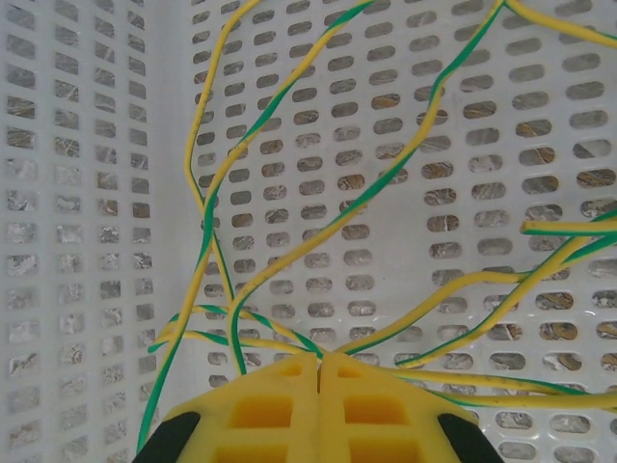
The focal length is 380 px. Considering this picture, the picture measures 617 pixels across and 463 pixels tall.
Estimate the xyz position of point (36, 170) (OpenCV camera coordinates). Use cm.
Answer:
(-9.1, -2.0, 12.3)

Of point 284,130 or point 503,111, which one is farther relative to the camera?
point 284,130

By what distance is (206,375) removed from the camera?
0.524ft

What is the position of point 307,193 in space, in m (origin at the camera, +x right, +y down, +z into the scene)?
(-0.002, -0.015, 0.149)

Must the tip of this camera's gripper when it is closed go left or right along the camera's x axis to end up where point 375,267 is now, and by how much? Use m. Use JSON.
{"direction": "right", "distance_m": 0.021}

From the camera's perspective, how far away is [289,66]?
0.153m

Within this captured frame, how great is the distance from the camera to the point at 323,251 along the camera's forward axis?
14.5 centimetres

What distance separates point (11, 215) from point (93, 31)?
0.076m

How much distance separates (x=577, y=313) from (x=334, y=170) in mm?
94

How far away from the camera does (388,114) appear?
0.457ft

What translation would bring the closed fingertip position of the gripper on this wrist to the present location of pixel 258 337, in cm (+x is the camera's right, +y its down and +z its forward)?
(-2.3, 0.8, 6.1)

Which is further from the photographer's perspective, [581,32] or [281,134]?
[281,134]

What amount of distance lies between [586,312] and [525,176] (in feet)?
0.152

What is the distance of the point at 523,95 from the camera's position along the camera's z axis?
0.125 m

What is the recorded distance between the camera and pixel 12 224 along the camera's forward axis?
4.59 inches

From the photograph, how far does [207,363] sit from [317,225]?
76 millimetres

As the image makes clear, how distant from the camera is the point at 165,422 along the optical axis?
6.1 cm

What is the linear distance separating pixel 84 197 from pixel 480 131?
14.2 cm

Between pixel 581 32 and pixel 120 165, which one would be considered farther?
pixel 120 165

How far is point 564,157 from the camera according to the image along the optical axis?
12.0 cm

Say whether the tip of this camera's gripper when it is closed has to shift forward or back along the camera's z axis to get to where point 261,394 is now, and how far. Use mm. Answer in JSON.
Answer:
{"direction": "back", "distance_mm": 22}

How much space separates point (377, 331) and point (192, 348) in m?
0.080

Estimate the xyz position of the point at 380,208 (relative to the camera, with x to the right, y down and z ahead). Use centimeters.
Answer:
(2.5, -0.9, 13.9)

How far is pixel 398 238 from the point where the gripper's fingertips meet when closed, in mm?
62

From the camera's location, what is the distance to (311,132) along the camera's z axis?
149mm
